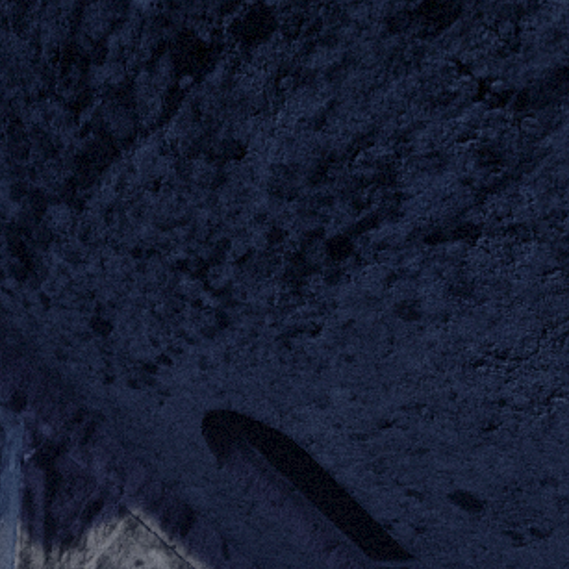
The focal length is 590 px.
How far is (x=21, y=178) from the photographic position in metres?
3.39

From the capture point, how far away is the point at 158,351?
3.90 m

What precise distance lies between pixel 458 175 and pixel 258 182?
866 millimetres

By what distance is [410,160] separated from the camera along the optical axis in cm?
224

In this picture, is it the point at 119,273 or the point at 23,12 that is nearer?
the point at 23,12

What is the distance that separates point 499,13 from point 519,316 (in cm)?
117

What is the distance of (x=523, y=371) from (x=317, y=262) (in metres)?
1.03

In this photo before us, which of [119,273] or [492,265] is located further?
[119,273]

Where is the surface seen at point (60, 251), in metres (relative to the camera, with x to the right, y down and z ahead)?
(-1.41, -0.20, 3.68)

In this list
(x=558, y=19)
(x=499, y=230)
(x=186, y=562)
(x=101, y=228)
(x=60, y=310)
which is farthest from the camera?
(x=186, y=562)

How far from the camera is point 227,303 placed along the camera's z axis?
3.25 meters

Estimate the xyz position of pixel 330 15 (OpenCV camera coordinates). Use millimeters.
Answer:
(151, -900, 2036)

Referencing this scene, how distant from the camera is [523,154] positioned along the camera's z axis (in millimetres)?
2041

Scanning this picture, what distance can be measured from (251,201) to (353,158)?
1.88 feet

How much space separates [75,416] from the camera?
507 centimetres

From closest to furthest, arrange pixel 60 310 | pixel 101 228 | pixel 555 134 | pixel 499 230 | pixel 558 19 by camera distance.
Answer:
pixel 558 19, pixel 555 134, pixel 499 230, pixel 101 228, pixel 60 310

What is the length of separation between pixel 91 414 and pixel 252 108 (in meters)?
3.59

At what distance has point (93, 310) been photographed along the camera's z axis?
155 inches

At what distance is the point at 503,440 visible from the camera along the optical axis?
2.95 metres

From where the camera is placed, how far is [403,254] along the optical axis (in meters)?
2.52

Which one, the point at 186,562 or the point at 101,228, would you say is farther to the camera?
the point at 186,562

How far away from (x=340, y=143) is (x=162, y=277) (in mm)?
1480

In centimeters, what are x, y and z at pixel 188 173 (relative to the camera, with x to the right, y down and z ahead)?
(-46, -51, 278)
